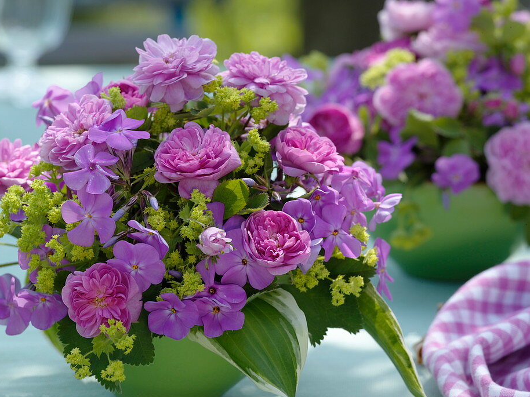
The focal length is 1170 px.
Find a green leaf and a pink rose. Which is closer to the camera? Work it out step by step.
Green leaf: pixel (391, 342), depth ≈ 76.5 cm
Pink rose: pixel (196, 159), depth ≈ 69.3 cm
Compare the depths: 69.3 < 76.5
Closer to the camera: pink rose
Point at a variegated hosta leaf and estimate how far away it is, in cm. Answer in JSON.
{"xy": [266, 343], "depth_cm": 71.6}
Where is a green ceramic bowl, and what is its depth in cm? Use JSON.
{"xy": [174, 375], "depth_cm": 75.5}
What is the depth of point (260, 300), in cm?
73.6
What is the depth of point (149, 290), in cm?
71.1
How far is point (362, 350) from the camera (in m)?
0.93
